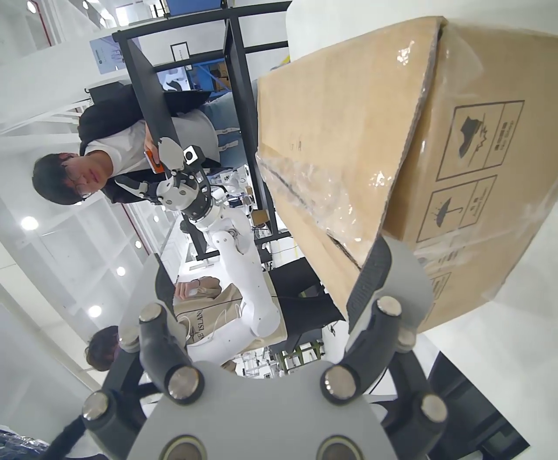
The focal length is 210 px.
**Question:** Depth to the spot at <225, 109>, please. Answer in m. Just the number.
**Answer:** 0.973

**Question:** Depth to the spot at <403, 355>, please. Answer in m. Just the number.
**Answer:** 0.076

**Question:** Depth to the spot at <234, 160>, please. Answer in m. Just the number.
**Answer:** 1.100

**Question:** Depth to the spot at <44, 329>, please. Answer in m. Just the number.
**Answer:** 2.876

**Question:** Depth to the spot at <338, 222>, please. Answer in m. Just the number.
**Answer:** 0.157

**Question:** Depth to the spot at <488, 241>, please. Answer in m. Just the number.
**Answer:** 0.143

